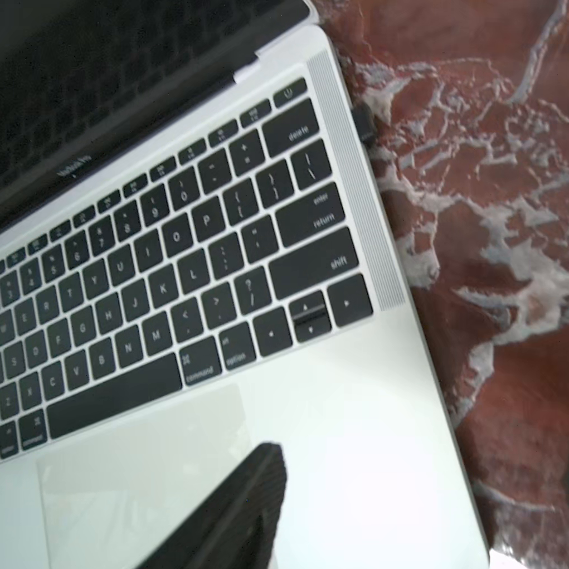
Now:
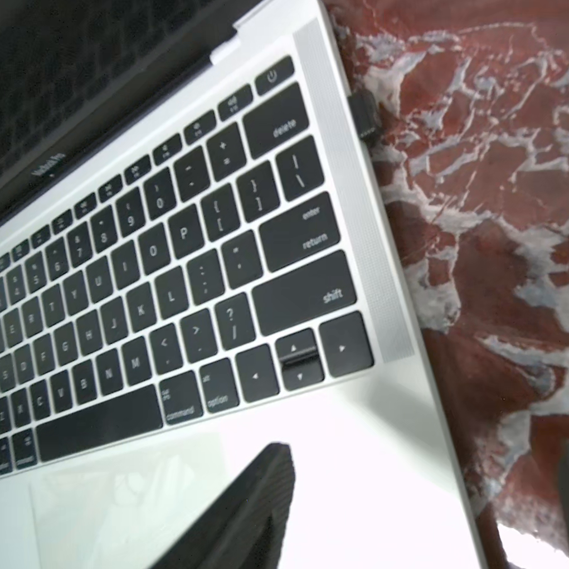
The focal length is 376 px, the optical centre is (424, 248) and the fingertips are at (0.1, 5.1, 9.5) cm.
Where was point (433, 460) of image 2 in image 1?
[420, 384]
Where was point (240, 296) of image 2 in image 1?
[258, 269]
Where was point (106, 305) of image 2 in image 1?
[127, 287]
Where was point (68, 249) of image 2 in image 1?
[90, 240]
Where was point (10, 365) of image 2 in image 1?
[20, 351]
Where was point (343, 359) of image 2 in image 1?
[347, 312]
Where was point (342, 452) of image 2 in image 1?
[346, 389]
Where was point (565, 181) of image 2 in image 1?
[514, 171]
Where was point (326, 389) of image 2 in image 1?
[332, 338]
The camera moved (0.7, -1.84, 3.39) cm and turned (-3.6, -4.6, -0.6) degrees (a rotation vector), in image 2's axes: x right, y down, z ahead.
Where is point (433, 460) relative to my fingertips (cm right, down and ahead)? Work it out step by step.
In image 1: (420, 384)
Lens distortion: small
With the camera's turn undone = (420, 384) rotated by (3.6, 4.6, 0.6) degrees = (449, 358)
Disparity in y = 358 - 460 = -102 px
Pixels from centre = 358 - 248 = 110 px
Depth = (focal length * move down - pixels from centre * move ahead) / disparity = (376 * (-1.84) - 110 * 3.39) / (-102) = (-691.84 - 372.9) / (-102) = -1064.74 / (-102) = 10.4 cm
Right of the camera: about 0.3 cm
Down from the camera: about 5.5 cm
Offset = (right, down, depth) - fingertips = (0.3, 5.5, 10.4) - (0.1, 5.1, 9.5) = (0.2, 0.4, 0.9) cm
Between the fingers? maybe
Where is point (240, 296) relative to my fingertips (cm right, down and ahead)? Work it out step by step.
In image 1: (258, 269)
Lens distortion: small
With the camera's turn undone = (258, 269) rotated by (3.6, 4.6, 0.6) degrees = (293, 244)
Disparity in x = 293 - 240 = 53 px
Pixels from centre = 293 - 424 = -131 px
Depth = (focal length * move right - pixels from centre * move ahead) / disparity = (376 * 0.7 - (-131) * 3.39) / 53 = (263.2 - (-444.09)) / 53 = 707.29 / 53 = 13.3 cm
Right of the camera = (x - centre x) * depth / focal length = (240 - 424) * 13.3 / 376 = -6.5 cm
Down from the camera = (y - centre y) * depth / focal length = (296 - 248) * 13.3 / 376 = 1.7 cm
Offset = (right, down, depth) - fingertips = (-6.5, 1.7, 13.3) - (0.1, 5.1, 9.5) = (-6.6, -3.4, 3.8) cm
Between the fingers? no
